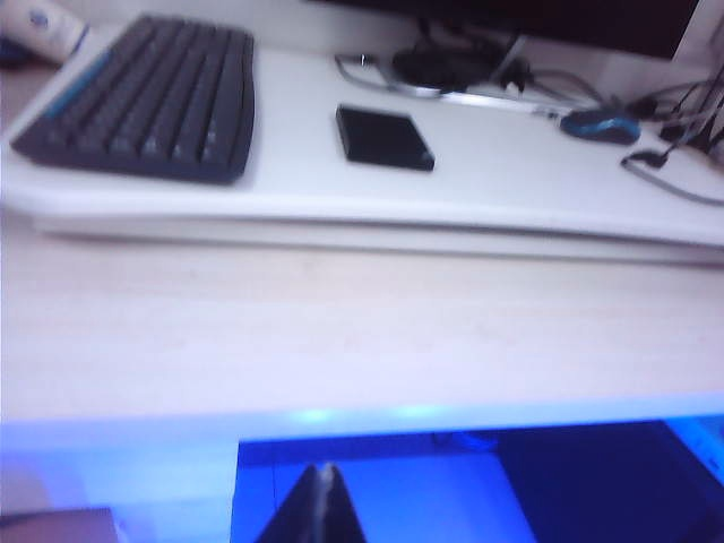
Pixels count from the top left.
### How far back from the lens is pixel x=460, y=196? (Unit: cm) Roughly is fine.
Roughly 43 cm

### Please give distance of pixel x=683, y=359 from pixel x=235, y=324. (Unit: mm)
Roughly 341 mm

